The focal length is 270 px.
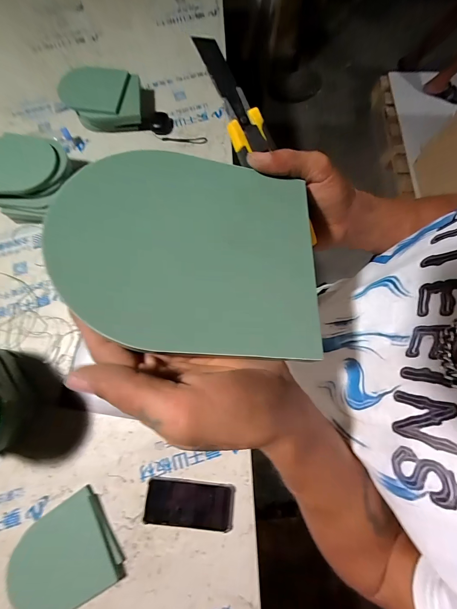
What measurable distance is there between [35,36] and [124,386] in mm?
1203

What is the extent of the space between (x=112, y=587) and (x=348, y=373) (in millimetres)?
597

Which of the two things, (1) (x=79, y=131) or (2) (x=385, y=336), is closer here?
(2) (x=385, y=336)

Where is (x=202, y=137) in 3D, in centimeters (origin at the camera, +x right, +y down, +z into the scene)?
(-7.4, -48.2, 76.5)

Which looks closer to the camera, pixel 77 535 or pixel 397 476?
pixel 397 476

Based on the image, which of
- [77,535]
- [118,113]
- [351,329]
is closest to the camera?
[351,329]

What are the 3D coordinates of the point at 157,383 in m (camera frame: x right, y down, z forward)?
(-0.036, 0.039, 0.133)

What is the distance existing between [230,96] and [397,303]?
210 millimetres

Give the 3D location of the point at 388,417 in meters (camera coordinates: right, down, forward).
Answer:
(0.113, 0.080, 0.188)

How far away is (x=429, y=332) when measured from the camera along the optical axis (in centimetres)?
18.3

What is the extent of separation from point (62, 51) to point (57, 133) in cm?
36.1

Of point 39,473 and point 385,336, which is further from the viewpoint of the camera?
point 39,473

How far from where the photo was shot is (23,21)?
0.78 m

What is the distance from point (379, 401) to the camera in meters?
0.20

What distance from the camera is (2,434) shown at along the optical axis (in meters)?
0.42

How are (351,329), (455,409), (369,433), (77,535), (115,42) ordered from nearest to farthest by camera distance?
(455,409), (369,433), (351,329), (77,535), (115,42)

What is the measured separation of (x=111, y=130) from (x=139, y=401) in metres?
0.86

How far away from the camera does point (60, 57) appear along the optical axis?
0.83 meters

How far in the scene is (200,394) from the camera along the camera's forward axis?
5.11 inches

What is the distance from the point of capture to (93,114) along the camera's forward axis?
0.71 meters

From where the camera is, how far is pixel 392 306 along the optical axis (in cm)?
21.9

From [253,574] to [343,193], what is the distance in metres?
0.67

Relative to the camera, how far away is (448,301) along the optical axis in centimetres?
17.8
